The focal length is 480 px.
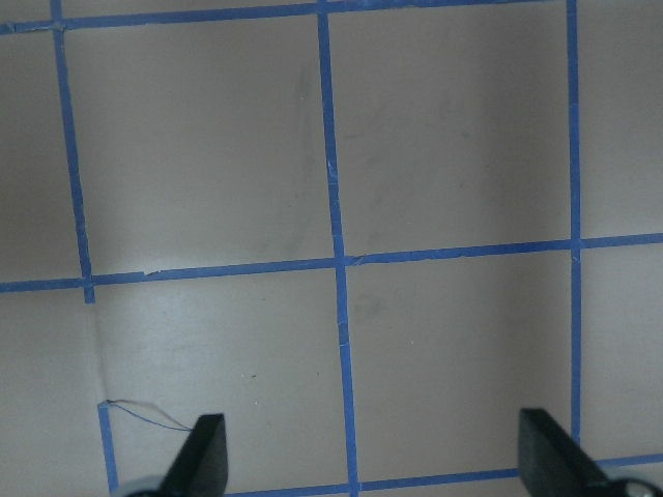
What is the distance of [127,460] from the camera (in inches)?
19.29

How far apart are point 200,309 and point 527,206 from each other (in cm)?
33.9

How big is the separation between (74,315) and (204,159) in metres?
0.199

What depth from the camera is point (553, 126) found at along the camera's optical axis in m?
0.470

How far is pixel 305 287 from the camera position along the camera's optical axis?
1.567 feet

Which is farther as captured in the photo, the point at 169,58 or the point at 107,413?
the point at 107,413

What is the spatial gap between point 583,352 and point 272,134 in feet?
1.266

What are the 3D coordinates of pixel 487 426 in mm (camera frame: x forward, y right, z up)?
(502, 160, -185)

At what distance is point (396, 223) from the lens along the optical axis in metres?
0.474

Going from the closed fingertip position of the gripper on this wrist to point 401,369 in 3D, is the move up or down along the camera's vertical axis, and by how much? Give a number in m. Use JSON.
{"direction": "down", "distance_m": 0.065}

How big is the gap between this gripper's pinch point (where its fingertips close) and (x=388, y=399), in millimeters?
351

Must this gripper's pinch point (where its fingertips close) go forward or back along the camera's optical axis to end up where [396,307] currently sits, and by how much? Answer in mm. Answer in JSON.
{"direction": "forward", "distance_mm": 323}

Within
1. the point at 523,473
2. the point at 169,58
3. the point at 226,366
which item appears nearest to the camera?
the point at 523,473

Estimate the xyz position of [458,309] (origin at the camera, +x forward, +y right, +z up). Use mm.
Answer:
(487, 126, -61)

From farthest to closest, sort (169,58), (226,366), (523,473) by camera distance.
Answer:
(226,366) > (169,58) > (523,473)

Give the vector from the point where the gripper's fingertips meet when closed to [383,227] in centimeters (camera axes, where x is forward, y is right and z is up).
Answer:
(31.4, 3.8, 7.9)

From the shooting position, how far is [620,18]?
0.461 metres

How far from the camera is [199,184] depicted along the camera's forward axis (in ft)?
1.515

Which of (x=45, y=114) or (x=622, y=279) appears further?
(x=622, y=279)

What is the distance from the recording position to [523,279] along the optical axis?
486 mm

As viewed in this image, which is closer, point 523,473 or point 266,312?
point 523,473

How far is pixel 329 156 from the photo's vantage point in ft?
1.523

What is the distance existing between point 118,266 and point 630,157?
1.688ft

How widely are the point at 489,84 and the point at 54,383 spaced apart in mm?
518

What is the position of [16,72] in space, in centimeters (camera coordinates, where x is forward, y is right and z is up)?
(44.3, -29.4, 16.3)

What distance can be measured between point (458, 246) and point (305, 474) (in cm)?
28.3

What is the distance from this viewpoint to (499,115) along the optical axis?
0.466m
